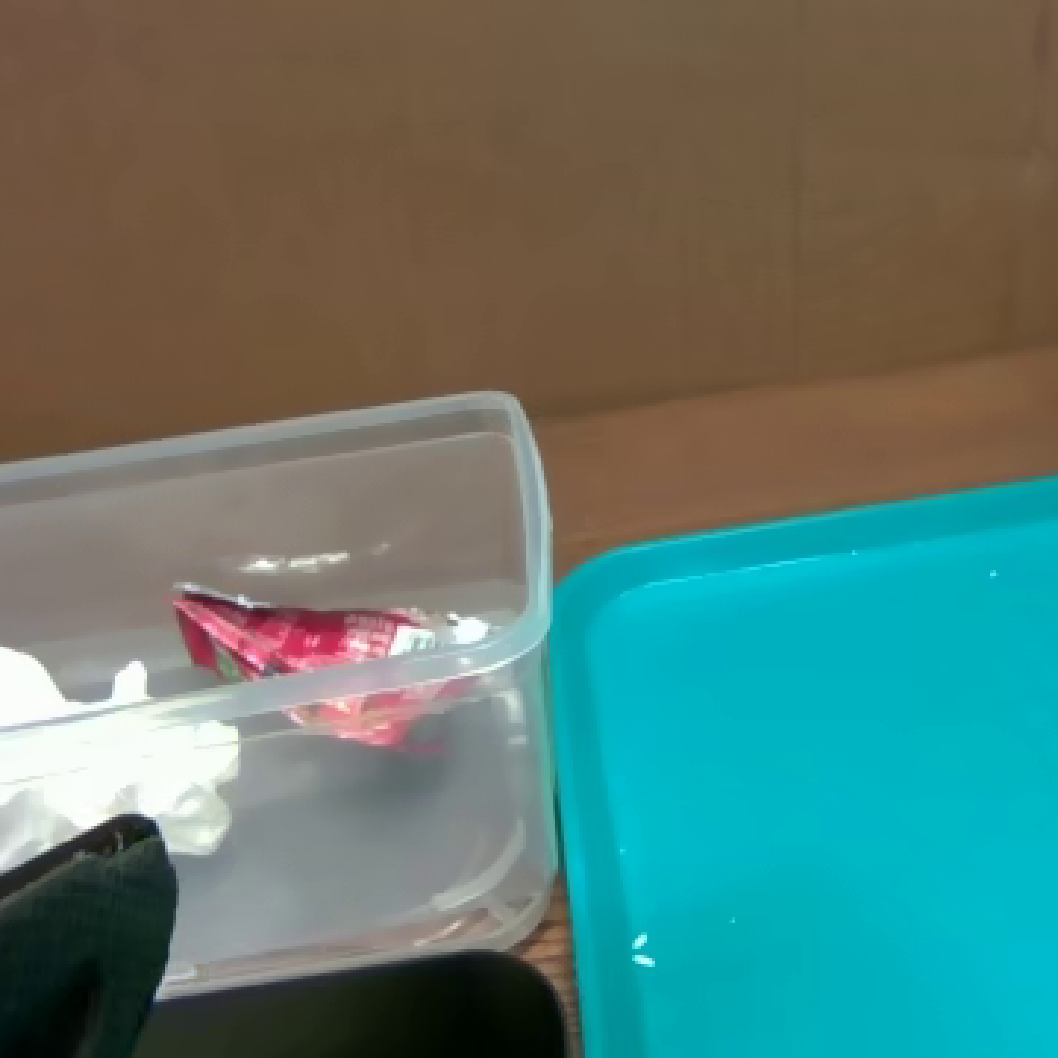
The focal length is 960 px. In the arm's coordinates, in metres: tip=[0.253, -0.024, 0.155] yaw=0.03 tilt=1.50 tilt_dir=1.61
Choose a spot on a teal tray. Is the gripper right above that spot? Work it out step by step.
Teal tray: at (909, 692)
Going straight down, the gripper lands: below the image
Error right in the image: about 0.090 m
Error up in the image: about 0.217 m
Image right, in the arm's axes = (cos(yaw), sin(yaw)) = (cos(0.03), sin(0.03)) = (1.000, 0.030)
Image up, in the arm's axes = (-sin(yaw), cos(yaw)) = (-0.030, 1.000)
Move = error right * image right + error up * image up = 0.090 * (1.000, 0.030) + 0.217 * (-0.030, 1.000) = (0.083, 0.220) m
Target = tip + move = (0.253, -0.024) + (0.083, 0.220) = (0.336, 0.196) m
Distance to move = sqrt(0.083^2 + 0.220^2) = 0.235 m
Lined up (within 0.02 m)? 0.235 >= 0.02, so no
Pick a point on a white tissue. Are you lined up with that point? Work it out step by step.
White tissue: at (7, 809)
Going straight down, the gripper lands: below the image
Error right in the image: about -0.201 m
Error up in the image: about 0.140 m
Image right, in the arm's axes = (cos(yaw), sin(yaw)) = (cos(0.03), sin(0.03)) = (1.000, 0.030)
Image up, in the arm's axes = (-sin(yaw), cos(yaw)) = (-0.030, 1.000)
Move = error right * image right + error up * image up = -0.201 * (1.000, 0.030) + 0.140 * (-0.030, 1.000) = (-0.205, 0.134) m
Target = tip + move = (0.253, -0.024) + (-0.205, 0.134) = (0.048, 0.110) m
Distance to move = sqrt((-0.205)^2 + 0.134^2) = 0.245 m
Lined up (within 0.02 m)? 0.245 >= 0.02, so no
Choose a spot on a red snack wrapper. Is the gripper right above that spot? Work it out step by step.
Red snack wrapper: at (251, 642)
Going straight down, the gripper lands: below the image
Error right in the image: about -0.158 m
Error up in the image: about 0.228 m
Image right, in the arm's axes = (cos(yaw), sin(yaw)) = (cos(0.03), sin(0.03)) = (1.000, 0.030)
Image up, in the arm's axes = (-sin(yaw), cos(yaw)) = (-0.030, 1.000)
Move = error right * image right + error up * image up = -0.158 * (1.000, 0.030) + 0.228 * (-0.030, 1.000) = (-0.165, 0.223) m
Target = tip + move = (0.253, -0.024) + (-0.165, 0.223) = (0.088, 0.199) m
Distance to move = sqrt((-0.165)^2 + 0.223^2) = 0.277 m
Lined up (within 0.02 m)? 0.277 >= 0.02, so no
